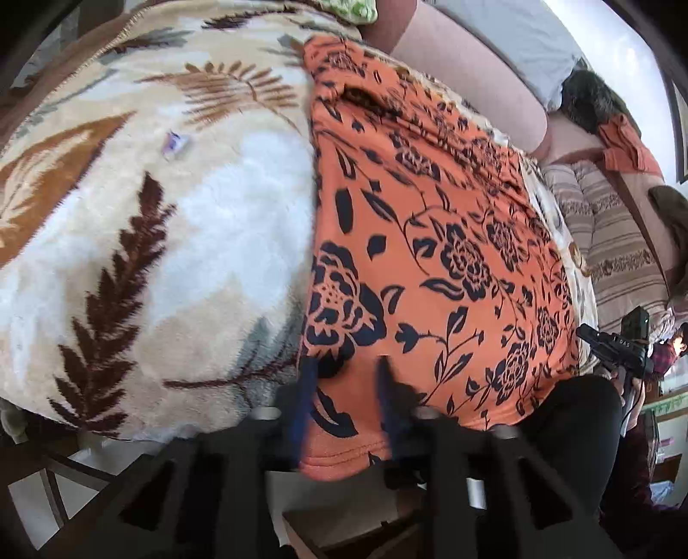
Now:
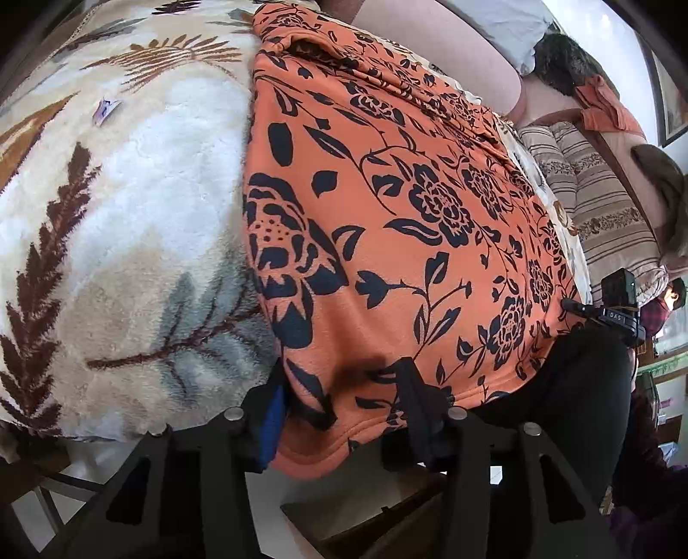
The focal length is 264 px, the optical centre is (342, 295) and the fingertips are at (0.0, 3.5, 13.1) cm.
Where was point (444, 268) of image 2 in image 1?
[463, 320]
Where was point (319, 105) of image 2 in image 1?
[372, 164]
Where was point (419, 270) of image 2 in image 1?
[442, 322]
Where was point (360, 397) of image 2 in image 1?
[384, 423]
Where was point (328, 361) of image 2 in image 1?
[358, 395]
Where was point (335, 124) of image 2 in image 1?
[385, 186]
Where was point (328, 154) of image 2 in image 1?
[380, 218]
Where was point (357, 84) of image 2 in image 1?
[400, 135]
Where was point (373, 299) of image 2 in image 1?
[407, 346]
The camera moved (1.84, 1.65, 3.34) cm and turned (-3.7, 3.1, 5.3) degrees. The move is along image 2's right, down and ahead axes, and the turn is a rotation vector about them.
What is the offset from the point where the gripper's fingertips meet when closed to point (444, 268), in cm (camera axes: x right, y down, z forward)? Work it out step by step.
In image 1: (463, 320)
Lens distortion: too large to triangulate
Depth by eye ~ 16.6 cm
Right of the camera ~ 6.8 cm
Down from the camera ~ -1.8 cm
Offset = (right, down, depth) - fingertips = (6.8, -1.8, 16.6) - (0.0, 3.5, 13.1) = (6.8, -5.3, 3.5) cm
Is that point where the fingertips would close? no
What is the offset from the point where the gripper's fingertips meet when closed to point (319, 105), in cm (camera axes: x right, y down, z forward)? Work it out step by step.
In image 1: (372, 164)
Lens distortion: too large to triangulate
Depth by eye ~ 14.5 cm
Right of the camera ~ -1.6 cm
Down from the camera ~ -13.0 cm
Offset = (right, down, depth) - fingertips = (-1.6, -13.0, 14.5) - (0.0, 3.5, 13.1) = (-1.6, -16.5, 1.4) cm
Is that point where the fingertips would close? no
